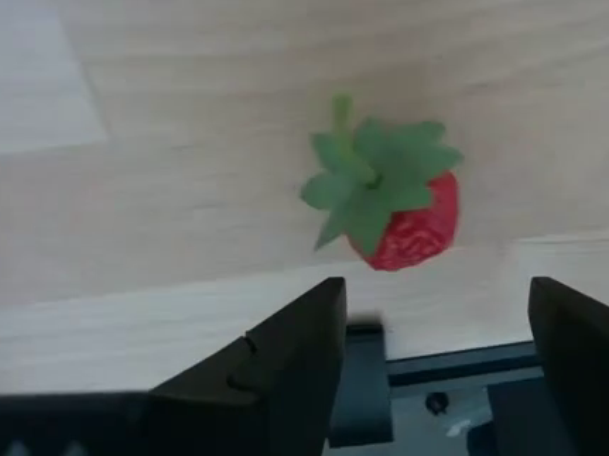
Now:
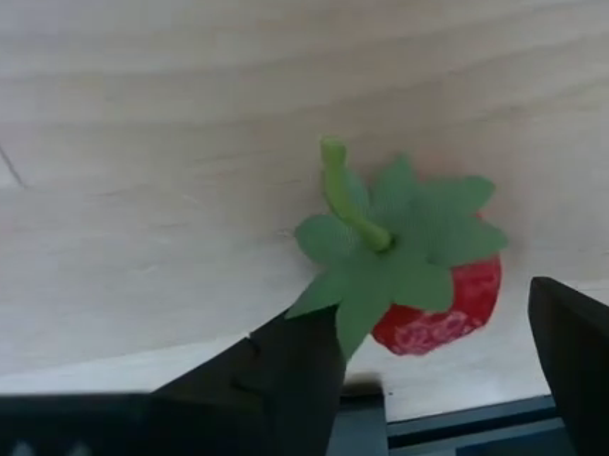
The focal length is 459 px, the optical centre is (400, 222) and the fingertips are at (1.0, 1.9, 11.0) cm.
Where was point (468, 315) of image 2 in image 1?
[432, 234]
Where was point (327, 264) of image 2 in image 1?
[331, 208]
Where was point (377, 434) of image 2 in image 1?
[379, 372]
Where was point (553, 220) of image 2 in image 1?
[518, 179]
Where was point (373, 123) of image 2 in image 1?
[375, 94]
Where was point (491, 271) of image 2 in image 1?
[448, 190]
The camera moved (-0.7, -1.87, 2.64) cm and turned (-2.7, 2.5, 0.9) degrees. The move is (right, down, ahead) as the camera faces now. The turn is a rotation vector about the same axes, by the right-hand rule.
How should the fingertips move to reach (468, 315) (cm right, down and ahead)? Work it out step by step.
Same point in image 1: (432, 234)
Lens distortion: small
Without the rotation = (432, 234) rotated by (2.7, -2.5, -0.9) degrees = (412, 212)
Shift in y = 212 − 315 = -103 px
Pixels from centre = 212 − 222 = -10 px
Depth = (focal length × move down − pixels from centre × move ahead) ÷ shift = (459 × (-1.87) − (-10) × 2.64) ÷ (-103) = (-858.33 − (-26.4)) ÷ (-103) = -831.93 ÷ (-103) = 8.1 cm
Right of the camera = (x − centre x) × depth ÷ focal length = (468 − 400) × 8.1 ÷ 459 = 1.2 cm
Down from the camera = (y − centre y) × depth ÷ focal length = (315 − 222) × 8.1 ÷ 459 = 1.6 cm
From the fingertips = (right, down, depth) − fingertips = (1.2, 1.6, 8.1) − (1.0, 1.9, 11.0) = (0.2, -0.3, -2.9) cm
Would the fingertips close on that exact spot? maybe
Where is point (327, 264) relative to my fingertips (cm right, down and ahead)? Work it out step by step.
Same point in image 1: (331, 208)
Lens distortion: small
Without the rotation = (331, 208) rotated by (2.7, -2.5, -0.9) degrees = (310, 187)
Shift in y = 187 − 264 = -77 px
Pixels from centre = 187 − 222 = -35 px
Depth = (focal length × move down − pixels from centre × move ahead) ÷ shift = (459 × (-1.87) − (-35) × 2.64) ÷ (-77) = (-858.33 − (-92.4)) ÷ (-77) = -765.93 ÷ (-77) = 9.9 cm
Right of the camera = (x − centre x) × depth ÷ focal length = (327 − 400) × 9.9 ÷ 459 = -1.6 cm
Down from the camera = (y − centre y) × depth ÷ focal length = (264 − 222) × 9.9 ÷ 459 = 0.9 cm
From the fingertips = (right, down, depth) − fingertips = (-1.6, 0.9, 9.9) − (1.0, 1.9, 11.0) = (-2.6, -1.0, -1.1) cm
Would the fingertips close on that exact spot? maybe
